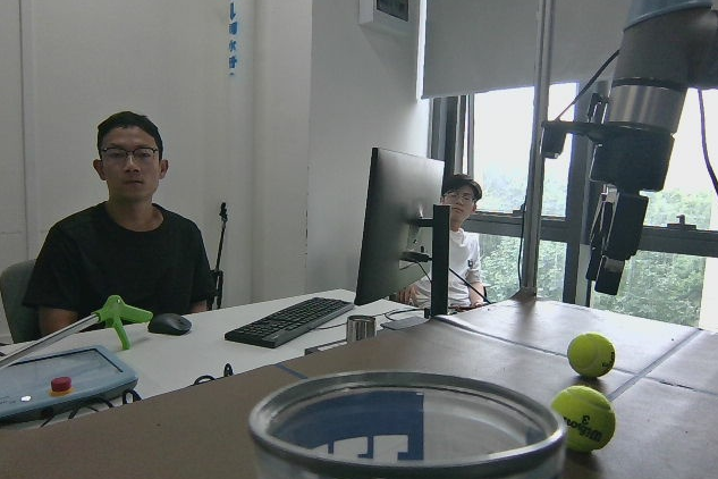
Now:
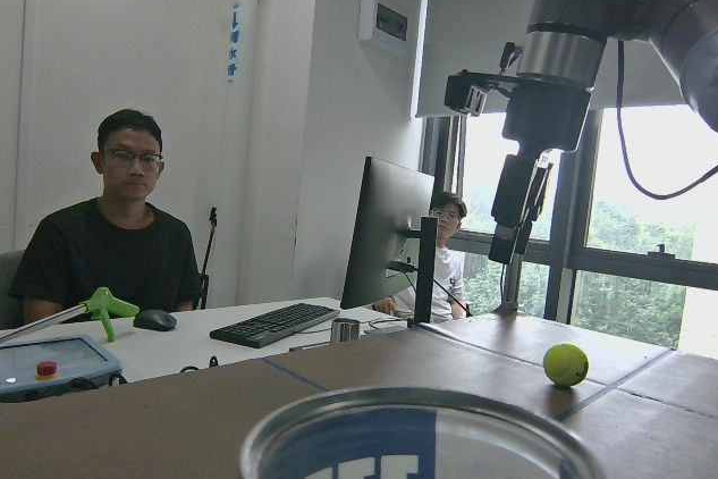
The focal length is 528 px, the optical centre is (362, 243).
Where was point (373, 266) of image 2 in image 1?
[386, 258]
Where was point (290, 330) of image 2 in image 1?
[306, 327]
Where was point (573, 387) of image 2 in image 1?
[600, 378]
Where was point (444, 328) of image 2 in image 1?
[461, 319]
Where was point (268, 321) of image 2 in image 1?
[283, 319]
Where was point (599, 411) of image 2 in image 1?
[629, 404]
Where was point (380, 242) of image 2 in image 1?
[392, 233]
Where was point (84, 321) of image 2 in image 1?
[98, 329]
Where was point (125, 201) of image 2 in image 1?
[129, 203]
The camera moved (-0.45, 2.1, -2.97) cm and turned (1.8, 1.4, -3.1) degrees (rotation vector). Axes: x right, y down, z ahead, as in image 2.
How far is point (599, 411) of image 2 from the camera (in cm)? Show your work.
Same point in image 1: (629, 404)
Lens distortion: small
Corrected for the turn = (629, 404) rotated by (-1.8, -1.4, 3.1) degrees = (606, 434)
Disparity in y = 434 − 411 = 23 px
Pixels from centre = 434 − 243 = 191 px
Depth = (focal length × move down − pixels from centre × move ahead) ÷ disparity = (528 × 2.1 − 191 × (-2.97)) ÷ 23 = (1108.8 − (-567.27)) ÷ 23 = 1676.07 ÷ 23 = 72.9 cm
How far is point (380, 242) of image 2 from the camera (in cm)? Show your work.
Same point in image 1: (392, 233)
Lens distortion: small
Corrected for the turn = (392, 233) rotated by (-1.8, -1.4, 3.1) degrees = (379, 251)
Disparity in y = 251 − 242 = 9 px, too small to triangulate
Depth by eye ≈ 118.6 cm
